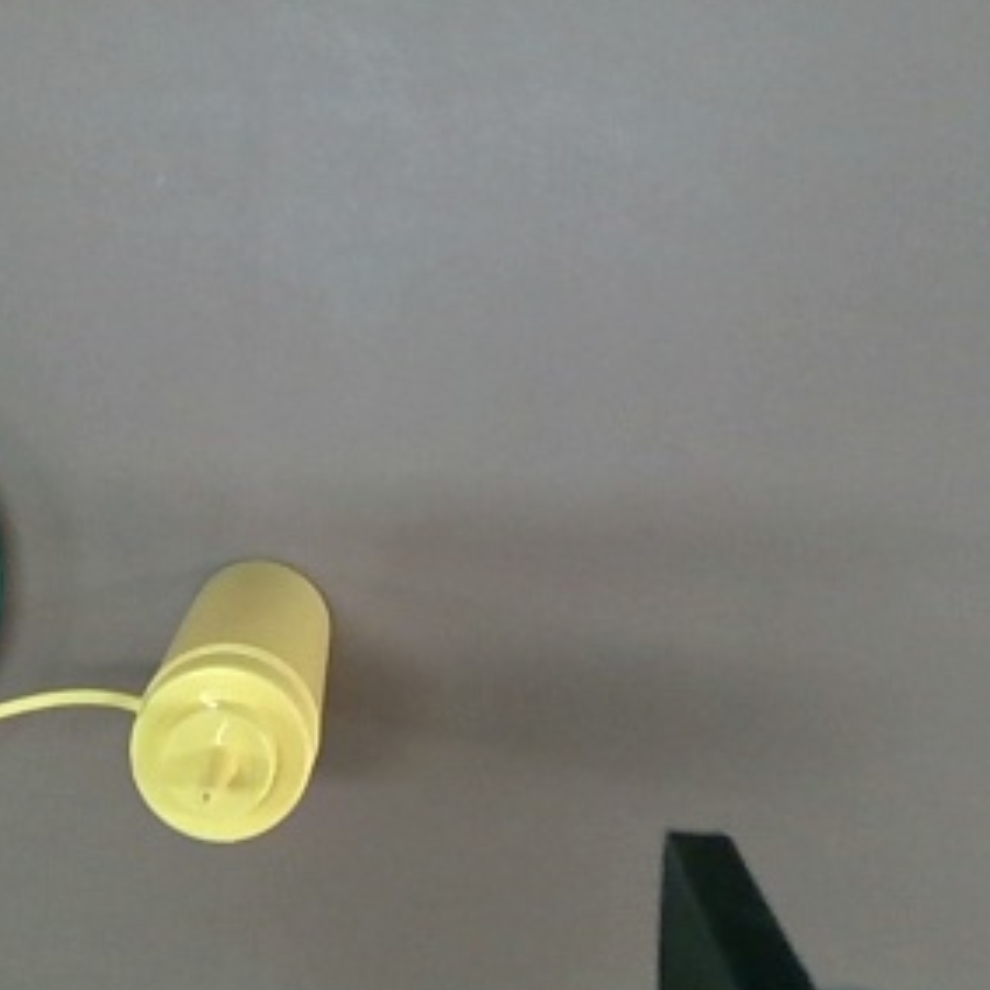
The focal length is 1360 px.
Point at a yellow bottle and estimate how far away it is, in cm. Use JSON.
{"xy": [236, 697], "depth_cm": 45.2}
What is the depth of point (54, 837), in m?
0.628
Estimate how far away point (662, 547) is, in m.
0.606
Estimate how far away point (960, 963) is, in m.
0.614
